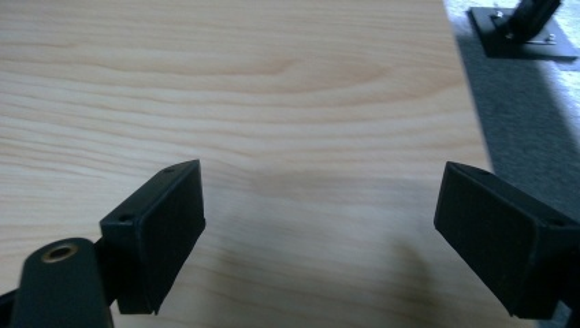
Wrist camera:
In this image, the depth of the surface at (x=256, y=33) is roughly 18.5cm.
In this image, the depth of the surface at (x=472, y=179) is roughly 8.2cm.
For the surface at (x=483, y=264) versus the surface at (x=457, y=267), the deeper object is the surface at (x=457, y=267).
The z-distance from the camera to the surface at (x=183, y=212) is 8.3cm.
In camera coordinates, the surface at (x=188, y=151) has a depth of 14.0cm.
The distance from the surface at (x=457, y=267) to the surface at (x=472, y=179) is 4.8cm.
In this image, the depth of the surface at (x=472, y=197) is roughly 8.1cm.
